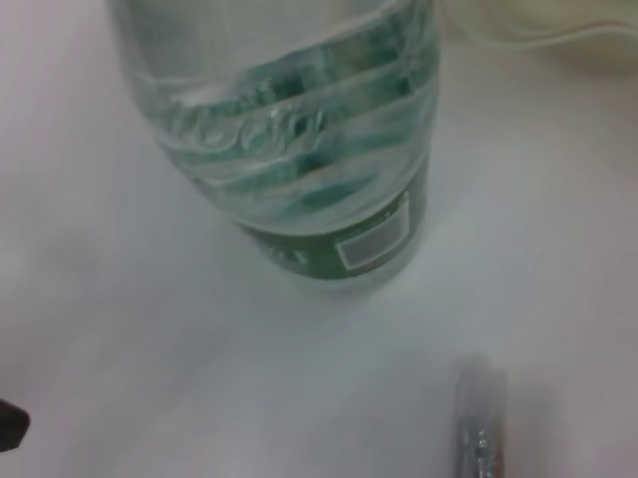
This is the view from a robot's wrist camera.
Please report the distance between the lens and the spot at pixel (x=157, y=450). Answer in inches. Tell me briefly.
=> 8.0 inches from the camera.
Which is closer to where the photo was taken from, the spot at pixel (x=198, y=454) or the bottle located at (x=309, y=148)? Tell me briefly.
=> That's the bottle located at (x=309, y=148).
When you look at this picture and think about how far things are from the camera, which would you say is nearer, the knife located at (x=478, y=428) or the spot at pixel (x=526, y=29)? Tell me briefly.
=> The knife located at (x=478, y=428) is in front.
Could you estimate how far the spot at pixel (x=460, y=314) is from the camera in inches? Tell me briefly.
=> Somewhere near 8.0 inches.
